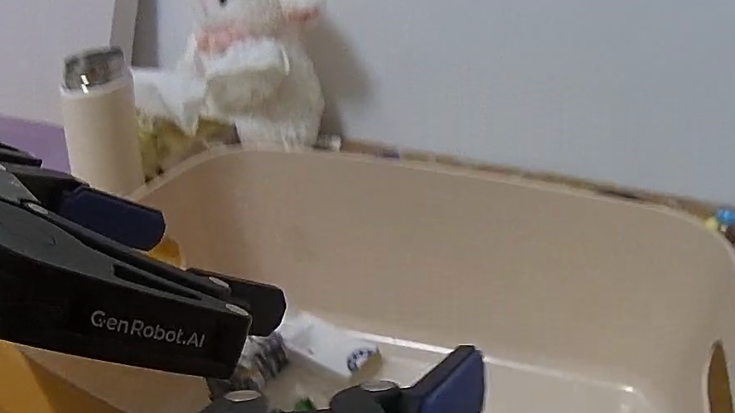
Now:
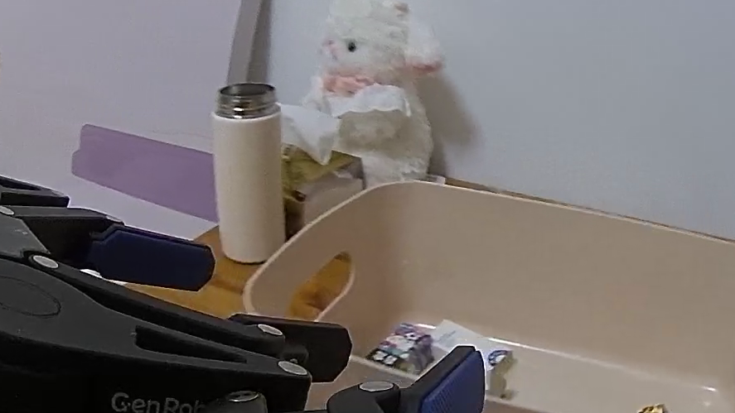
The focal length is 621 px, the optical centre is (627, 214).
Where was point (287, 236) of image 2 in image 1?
hidden
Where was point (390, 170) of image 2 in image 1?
[271, 134]
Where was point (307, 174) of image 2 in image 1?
[172, 146]
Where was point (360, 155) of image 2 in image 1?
[236, 120]
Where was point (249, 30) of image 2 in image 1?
out of view
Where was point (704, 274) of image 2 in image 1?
[610, 245]
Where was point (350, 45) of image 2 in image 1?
out of view
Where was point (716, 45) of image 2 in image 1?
out of view
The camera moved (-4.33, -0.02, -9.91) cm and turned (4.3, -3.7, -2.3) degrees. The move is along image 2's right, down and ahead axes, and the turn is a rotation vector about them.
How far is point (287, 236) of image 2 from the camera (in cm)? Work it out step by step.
Same point in image 1: hidden, so can't triangulate
Depth ≈ 53.3 cm
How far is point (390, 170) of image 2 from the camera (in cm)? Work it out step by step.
Same point in image 1: (271, 134)
Lens distortion: too large to triangulate
Depth ≈ 63.3 cm
